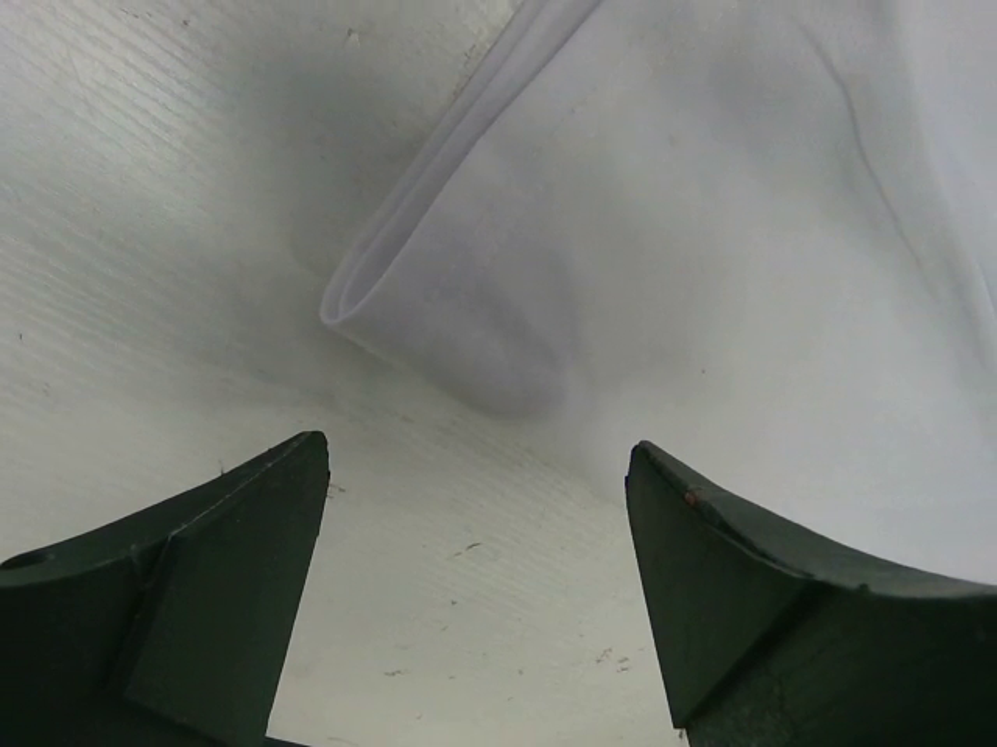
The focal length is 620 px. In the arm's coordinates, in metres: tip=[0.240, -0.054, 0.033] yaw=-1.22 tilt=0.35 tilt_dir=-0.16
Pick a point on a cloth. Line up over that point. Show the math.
Cloth: pixel (694, 226)
Going straight down, the gripper lands at: (463, 396)
Gap right in the image ≈ 0.057 m
Gap up in the image ≈ 0.046 m
Image right, in the arm's axes = (cos(yaw), sin(yaw)) = (cos(-1.22), sin(-1.22)) = (0.344, -0.939)
Image up, in the arm's axes = (-sin(yaw), cos(yaw)) = (0.939, 0.344)
Move = gap right × image right + gap up × image up = 0.057 × (0.344, -0.939) + 0.046 × (0.939, 0.344) = (0.063, -0.038) m
Target = tip + move = (0.240, -0.054) + (0.063, -0.038) = (0.303, -0.092) m
Length of the move = √(0.063² + (-0.038)²) = 0.074 m
Already lined up (within 0.02 m)? 0.074 ≥ 0.02, so no
